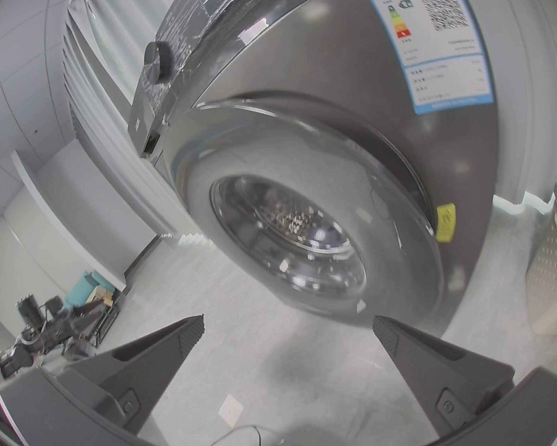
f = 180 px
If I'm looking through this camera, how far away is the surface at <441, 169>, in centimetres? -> 12.3 cm
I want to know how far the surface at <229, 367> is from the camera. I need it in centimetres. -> 64.8 cm
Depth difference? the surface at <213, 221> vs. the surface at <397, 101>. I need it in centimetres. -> 26.2 cm
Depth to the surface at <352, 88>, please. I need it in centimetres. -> 11.9 cm
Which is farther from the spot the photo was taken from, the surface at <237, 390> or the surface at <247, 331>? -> The surface at <247, 331>
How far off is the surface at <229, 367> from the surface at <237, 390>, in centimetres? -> 11.7 cm
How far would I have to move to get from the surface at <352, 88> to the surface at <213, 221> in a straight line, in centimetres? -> 33.5 cm
